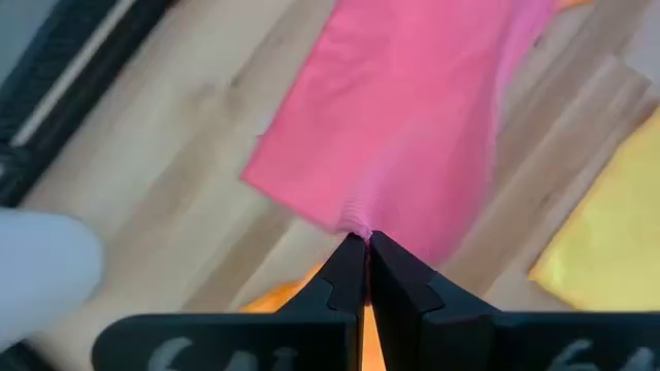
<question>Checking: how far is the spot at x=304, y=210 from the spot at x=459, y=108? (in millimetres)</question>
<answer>168 mm.</answer>
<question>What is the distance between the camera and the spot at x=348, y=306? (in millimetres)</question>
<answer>61 mm.</answer>
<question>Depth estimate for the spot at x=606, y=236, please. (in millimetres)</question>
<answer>287 mm.</answer>
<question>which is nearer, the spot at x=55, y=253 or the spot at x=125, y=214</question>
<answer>The spot at x=55, y=253.</answer>
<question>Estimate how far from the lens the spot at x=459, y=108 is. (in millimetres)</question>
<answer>301 mm.</answer>
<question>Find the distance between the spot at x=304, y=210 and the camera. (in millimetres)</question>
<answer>307 mm.</answer>
